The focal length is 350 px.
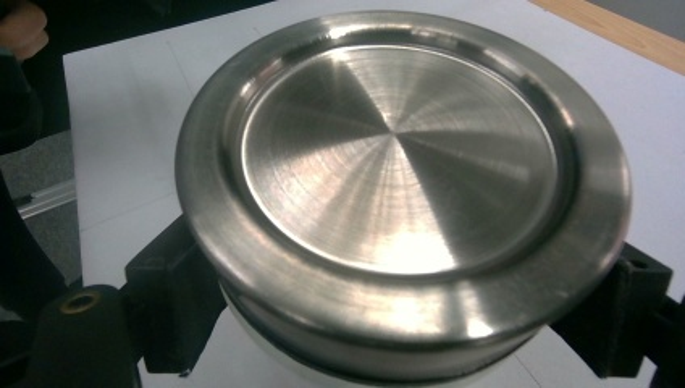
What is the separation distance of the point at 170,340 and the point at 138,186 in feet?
0.77

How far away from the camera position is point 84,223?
9.70 inches

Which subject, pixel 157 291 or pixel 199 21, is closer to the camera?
pixel 157 291

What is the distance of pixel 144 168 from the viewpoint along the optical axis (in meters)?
0.28

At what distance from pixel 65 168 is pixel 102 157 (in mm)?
1220

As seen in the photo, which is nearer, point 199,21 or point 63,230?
point 199,21

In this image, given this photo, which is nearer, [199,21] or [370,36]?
[370,36]

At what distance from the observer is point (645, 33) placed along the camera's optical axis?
40.6cm

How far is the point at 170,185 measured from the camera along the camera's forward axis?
263 mm

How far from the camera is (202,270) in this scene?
0.243 feet

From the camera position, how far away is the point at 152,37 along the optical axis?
0.40 metres

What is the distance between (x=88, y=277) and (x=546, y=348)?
10.72 inches

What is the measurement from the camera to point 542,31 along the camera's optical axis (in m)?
0.37

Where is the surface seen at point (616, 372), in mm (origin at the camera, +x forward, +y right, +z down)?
(72, 56, 37)

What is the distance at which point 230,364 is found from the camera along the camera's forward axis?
18.5 centimetres

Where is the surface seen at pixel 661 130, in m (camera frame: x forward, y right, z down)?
(0.276, 0.253, -0.050)

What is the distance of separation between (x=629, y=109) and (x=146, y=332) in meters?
0.37

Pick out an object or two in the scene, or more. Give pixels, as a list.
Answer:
- broad brushed-steel lid (399, 152)
